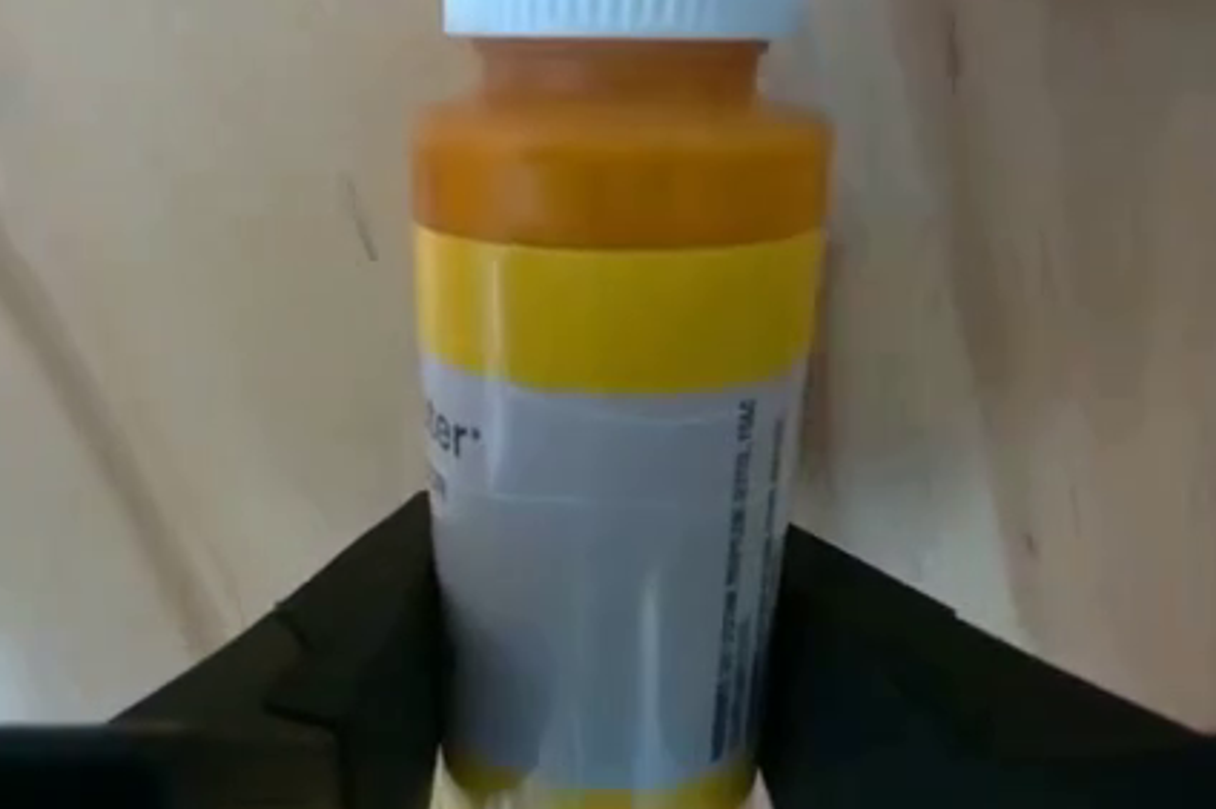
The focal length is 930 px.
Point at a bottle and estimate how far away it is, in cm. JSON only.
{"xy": [618, 176], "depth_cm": 6.3}
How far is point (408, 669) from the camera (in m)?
0.08
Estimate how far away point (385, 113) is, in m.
0.10
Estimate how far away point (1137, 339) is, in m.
0.11
